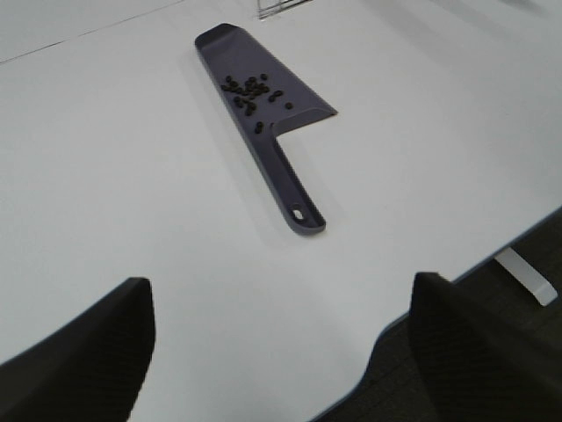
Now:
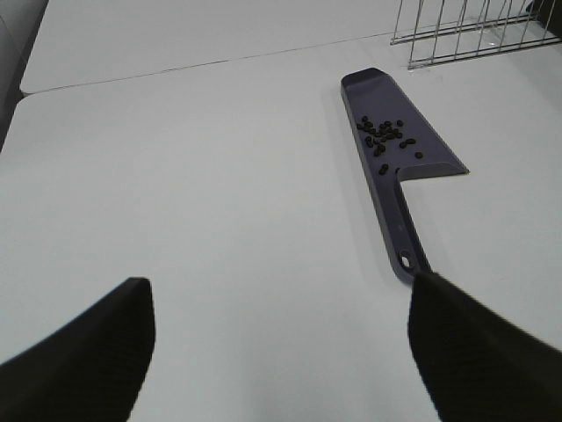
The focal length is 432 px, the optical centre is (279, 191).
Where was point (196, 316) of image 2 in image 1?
hidden
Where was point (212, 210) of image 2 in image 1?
[87, 213]
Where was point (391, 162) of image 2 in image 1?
[264, 118]
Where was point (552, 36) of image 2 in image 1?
out of view
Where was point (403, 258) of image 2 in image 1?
[295, 211]
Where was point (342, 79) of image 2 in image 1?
[196, 41]
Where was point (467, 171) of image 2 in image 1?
[336, 112]
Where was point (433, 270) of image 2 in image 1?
[324, 217]
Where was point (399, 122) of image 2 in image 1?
[262, 76]
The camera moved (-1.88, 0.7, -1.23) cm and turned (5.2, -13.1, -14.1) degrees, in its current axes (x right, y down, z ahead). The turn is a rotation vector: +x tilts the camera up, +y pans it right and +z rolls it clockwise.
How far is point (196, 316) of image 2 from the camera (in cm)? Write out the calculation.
Match in image 1: hidden, so can't triangulate
Depth by eye ≈ 38.1 cm
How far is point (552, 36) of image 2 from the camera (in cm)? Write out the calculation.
Match in image 1: out of view, so can't triangulate
Depth by eye ≈ 62.7 cm
